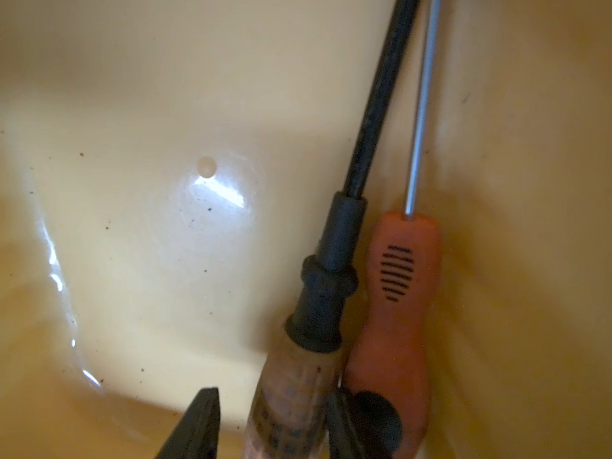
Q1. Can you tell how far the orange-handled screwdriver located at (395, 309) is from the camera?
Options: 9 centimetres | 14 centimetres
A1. 9 centimetres

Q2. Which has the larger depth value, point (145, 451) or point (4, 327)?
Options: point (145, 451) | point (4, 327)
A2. point (145, 451)

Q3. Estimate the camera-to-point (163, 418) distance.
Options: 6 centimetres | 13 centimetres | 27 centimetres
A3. 13 centimetres

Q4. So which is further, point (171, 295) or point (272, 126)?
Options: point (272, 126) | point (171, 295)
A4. point (171, 295)

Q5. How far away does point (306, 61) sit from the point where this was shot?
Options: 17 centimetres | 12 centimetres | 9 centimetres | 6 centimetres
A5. 9 centimetres

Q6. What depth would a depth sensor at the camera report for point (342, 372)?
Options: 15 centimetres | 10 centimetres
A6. 10 centimetres

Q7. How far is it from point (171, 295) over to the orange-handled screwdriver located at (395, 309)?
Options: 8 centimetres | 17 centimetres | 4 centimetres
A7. 8 centimetres

